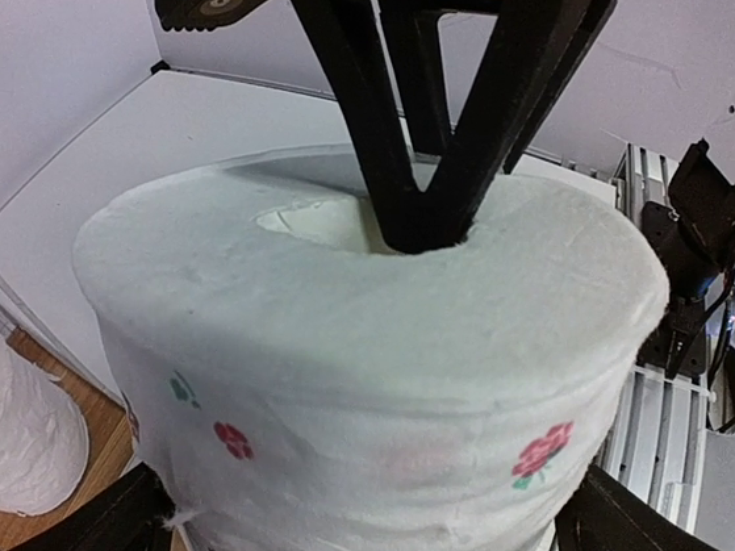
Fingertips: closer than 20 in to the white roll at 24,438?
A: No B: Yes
B: Yes
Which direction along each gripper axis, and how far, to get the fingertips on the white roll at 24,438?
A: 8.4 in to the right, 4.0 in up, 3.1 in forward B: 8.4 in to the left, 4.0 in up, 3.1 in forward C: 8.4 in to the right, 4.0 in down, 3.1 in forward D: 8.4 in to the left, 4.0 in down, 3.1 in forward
D: 8.4 in to the left, 4.0 in down, 3.1 in forward
